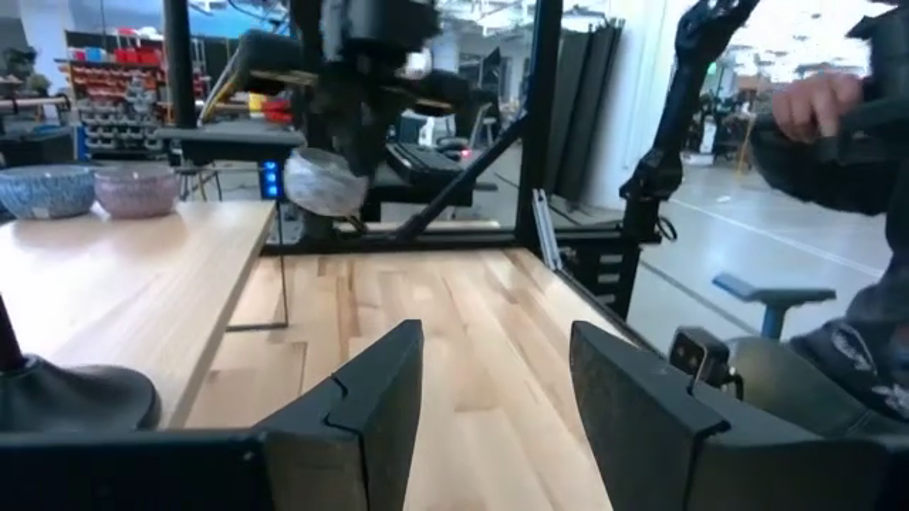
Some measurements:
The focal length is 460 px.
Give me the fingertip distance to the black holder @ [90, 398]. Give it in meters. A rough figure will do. ~0.15 meters
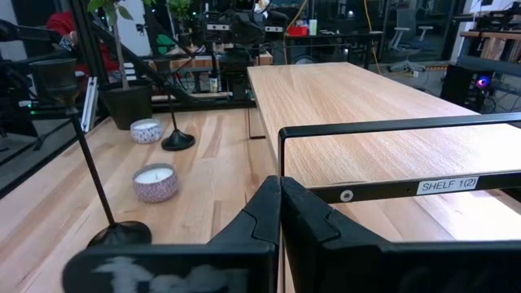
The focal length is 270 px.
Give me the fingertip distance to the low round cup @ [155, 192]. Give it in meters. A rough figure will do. ~0.30 meters
